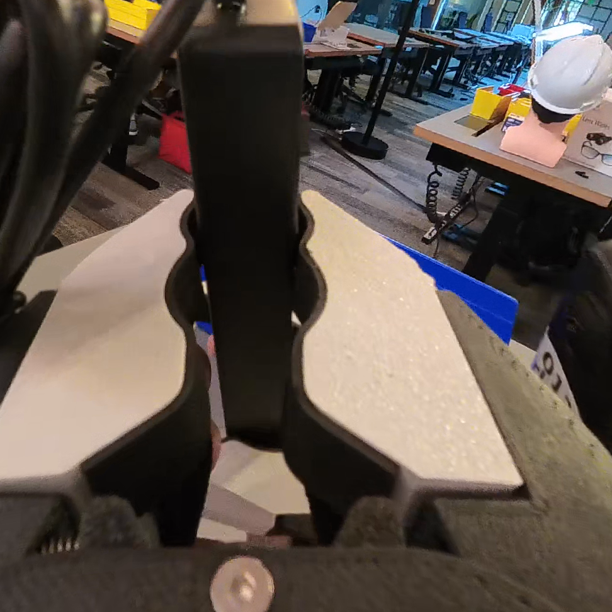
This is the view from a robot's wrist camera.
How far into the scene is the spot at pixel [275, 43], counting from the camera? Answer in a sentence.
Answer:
From where the picture was taken, the spot at pixel [275, 43] is about 7.6 centimetres away.
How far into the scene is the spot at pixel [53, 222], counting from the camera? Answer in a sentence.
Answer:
From where the picture was taken, the spot at pixel [53, 222] is about 7.6 centimetres away.
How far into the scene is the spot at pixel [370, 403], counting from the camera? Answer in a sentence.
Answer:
From where the picture was taken, the spot at pixel [370, 403] is about 7.6 centimetres away.
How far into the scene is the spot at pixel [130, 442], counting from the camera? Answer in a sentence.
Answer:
From where the picture was taken, the spot at pixel [130, 442] is about 6.7 centimetres away.
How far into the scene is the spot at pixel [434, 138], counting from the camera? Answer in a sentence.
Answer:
From where the picture was taken, the spot at pixel [434, 138] is about 168.0 centimetres away.
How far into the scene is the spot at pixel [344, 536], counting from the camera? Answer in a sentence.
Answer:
From where the picture was taken, the spot at pixel [344, 536] is about 6.2 centimetres away.
